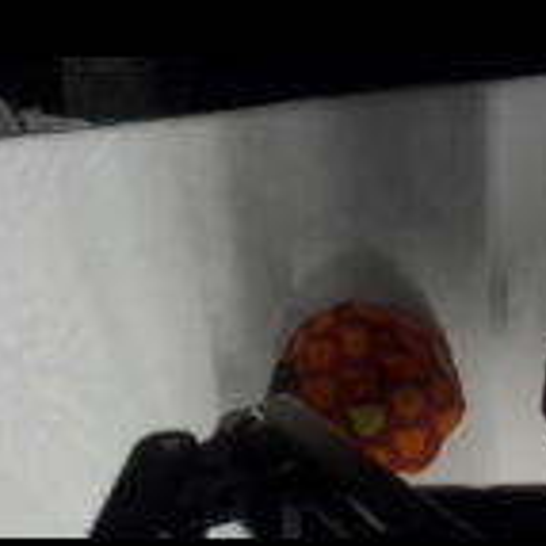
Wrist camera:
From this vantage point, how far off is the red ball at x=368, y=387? Around 14.9cm.
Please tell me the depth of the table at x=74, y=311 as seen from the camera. Roughly 20.5cm.
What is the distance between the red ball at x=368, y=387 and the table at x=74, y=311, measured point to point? Straight line: 12.9cm.
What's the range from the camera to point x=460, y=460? The camera is 20.1cm from point x=460, y=460.
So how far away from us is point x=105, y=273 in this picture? 20.1cm.
